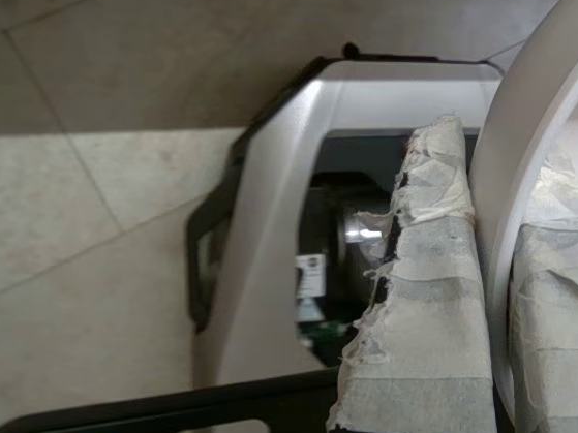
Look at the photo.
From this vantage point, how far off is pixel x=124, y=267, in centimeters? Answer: It's 111.8 cm away.
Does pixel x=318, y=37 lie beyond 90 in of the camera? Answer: nope
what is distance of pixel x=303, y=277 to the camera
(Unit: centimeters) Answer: It's roughly 93.7 cm from the lens.
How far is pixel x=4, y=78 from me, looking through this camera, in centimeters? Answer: Roughly 102.9 cm.
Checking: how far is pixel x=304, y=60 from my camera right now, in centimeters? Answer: Estimated at 109.3 cm.
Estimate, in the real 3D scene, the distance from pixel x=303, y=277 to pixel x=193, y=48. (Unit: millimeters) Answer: Roughly 399 mm.
